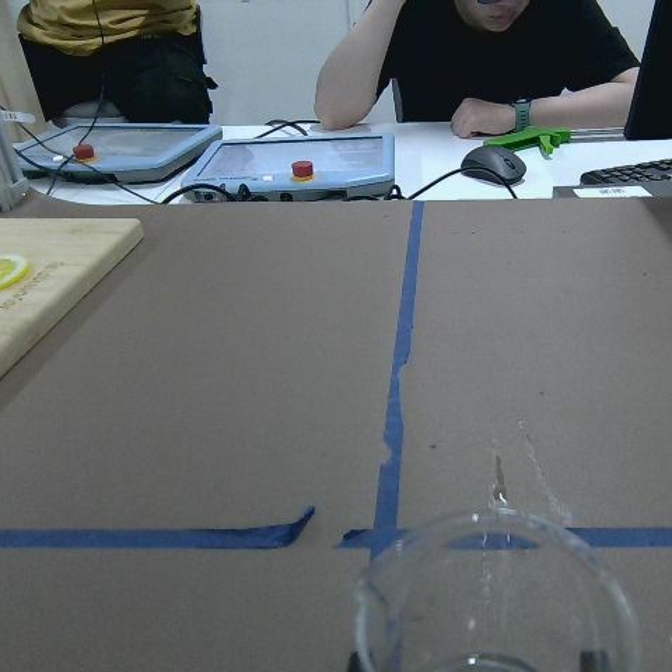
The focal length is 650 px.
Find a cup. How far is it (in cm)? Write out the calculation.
Location: (490, 588)
Edges: (356, 590), (620, 590)
Size in pixels = 620 - 356 = 264 px
Real size ≈ 10.3 cm
Depth = focal length * real size / size in pixels = 650 * 10.3 / 264 = 25.4 cm
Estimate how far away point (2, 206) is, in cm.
58.5
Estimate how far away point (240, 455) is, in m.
0.32
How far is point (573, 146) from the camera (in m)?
1.08
